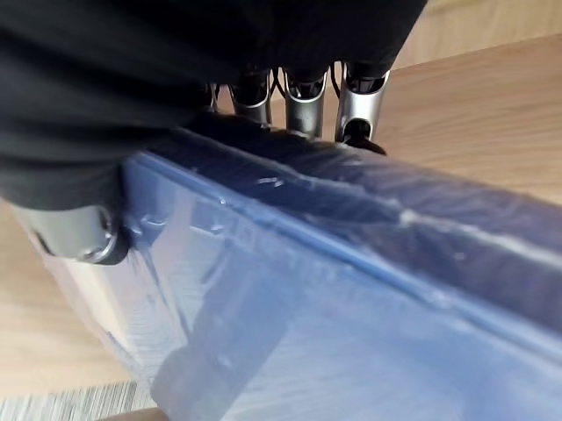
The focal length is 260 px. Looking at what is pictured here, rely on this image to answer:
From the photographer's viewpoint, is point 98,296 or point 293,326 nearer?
point 293,326

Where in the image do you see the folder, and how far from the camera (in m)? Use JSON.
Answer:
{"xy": [369, 289], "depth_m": 0.053}

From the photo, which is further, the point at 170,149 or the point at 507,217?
the point at 170,149

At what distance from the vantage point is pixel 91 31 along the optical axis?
0.127 feet

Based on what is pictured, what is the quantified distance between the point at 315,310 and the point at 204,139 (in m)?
0.06

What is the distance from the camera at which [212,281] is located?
0.08 m

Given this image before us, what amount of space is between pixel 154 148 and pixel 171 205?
0.02 metres

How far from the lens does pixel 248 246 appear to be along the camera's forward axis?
0.215 ft

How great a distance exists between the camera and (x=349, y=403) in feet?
0.23

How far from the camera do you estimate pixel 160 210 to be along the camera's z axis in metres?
0.08

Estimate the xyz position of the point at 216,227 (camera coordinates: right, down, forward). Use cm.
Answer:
(-1.5, 0.2, 6.9)

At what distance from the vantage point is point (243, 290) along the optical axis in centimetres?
7.4

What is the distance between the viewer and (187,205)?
73mm

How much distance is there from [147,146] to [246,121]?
34 mm

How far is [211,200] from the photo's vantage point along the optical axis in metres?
0.07

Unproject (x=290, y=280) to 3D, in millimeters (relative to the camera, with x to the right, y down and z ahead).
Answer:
(4, 14, 63)

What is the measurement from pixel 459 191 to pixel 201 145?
0.07 meters

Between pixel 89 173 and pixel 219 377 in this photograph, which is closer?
pixel 89 173
